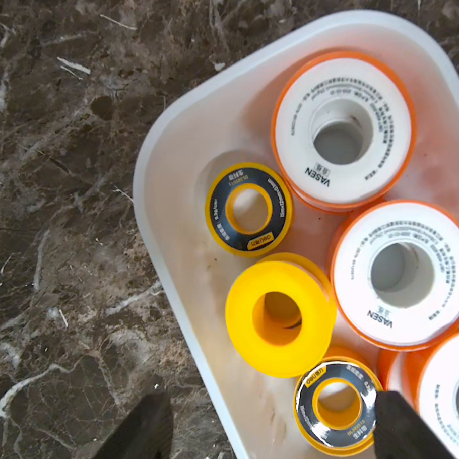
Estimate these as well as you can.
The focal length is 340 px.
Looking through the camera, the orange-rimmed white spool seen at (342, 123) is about nineteen centimetres away.
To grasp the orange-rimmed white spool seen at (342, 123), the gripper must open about seven centimetres.
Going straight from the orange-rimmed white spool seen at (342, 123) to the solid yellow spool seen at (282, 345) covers twelve centimetres.
